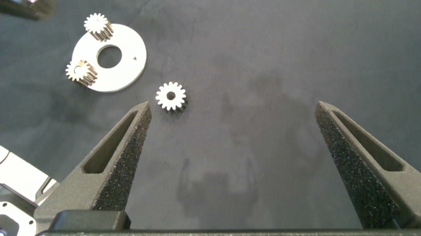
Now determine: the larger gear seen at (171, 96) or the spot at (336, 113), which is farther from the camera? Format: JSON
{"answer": "larger gear seen at (171, 96)"}

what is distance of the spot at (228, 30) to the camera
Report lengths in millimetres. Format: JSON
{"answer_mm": 416}

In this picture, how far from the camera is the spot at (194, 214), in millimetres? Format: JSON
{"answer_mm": 344}

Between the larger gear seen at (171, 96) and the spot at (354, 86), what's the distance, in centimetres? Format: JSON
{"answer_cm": 33.3}

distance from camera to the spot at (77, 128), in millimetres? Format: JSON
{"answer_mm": 376}

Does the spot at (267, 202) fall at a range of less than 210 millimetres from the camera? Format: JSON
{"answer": false}

